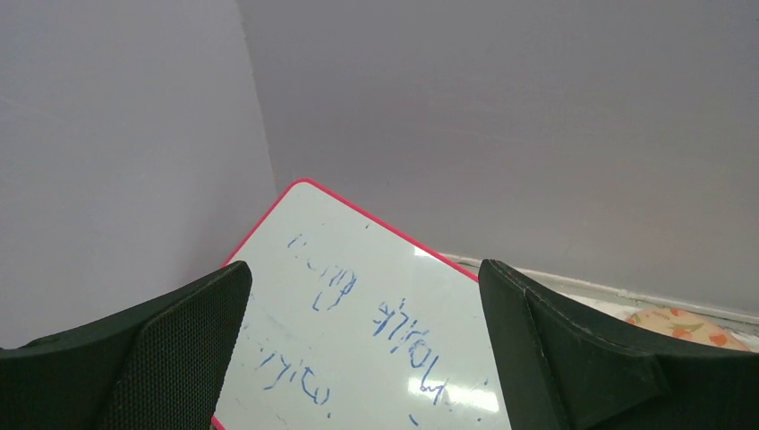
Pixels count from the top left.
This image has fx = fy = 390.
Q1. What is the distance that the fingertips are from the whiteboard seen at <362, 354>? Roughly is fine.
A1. ~296 mm.

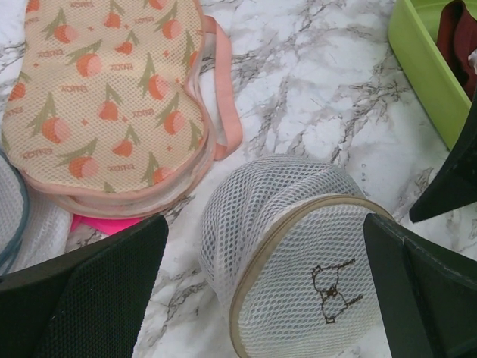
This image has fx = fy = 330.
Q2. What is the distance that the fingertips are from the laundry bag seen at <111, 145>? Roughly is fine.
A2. ~229 mm.

